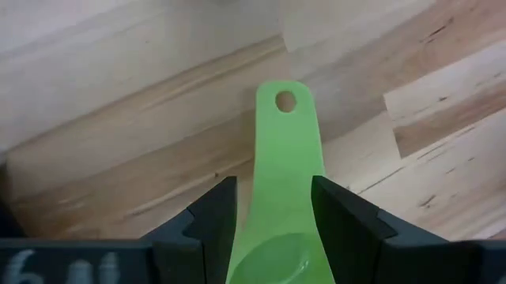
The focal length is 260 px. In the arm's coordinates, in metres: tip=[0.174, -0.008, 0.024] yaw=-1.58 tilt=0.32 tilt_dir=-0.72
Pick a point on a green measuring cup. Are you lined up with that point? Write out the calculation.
Green measuring cup: pixel (278, 253)
Where the gripper would land: (270, 181)
Gap right in the image ~ 0.004 m
Gap up in the image ~ -0.037 m
Image right, in the arm's axes = (cos(yaw), sin(yaw)) = (cos(-1.58), sin(-1.58)) = (-0.009, -1.000)
Image up, in the arm's axes = (-sin(yaw), cos(yaw)) = (1.000, -0.009)
Move = gap right * image right + gap up * image up = 0.004 * (-0.009, -1.000) + (-0.037) * (1.000, -0.009) = (-0.037, -0.004) m
New position = tip + move = (0.174, -0.008) + (-0.037, -0.004) = (0.137, -0.012) m
Distance to move = sqrt((-0.037)**2 + (-0.004)**2) = 0.037 m
Lined up (within 0.02 m)? 0.037 >= 0.02, so no
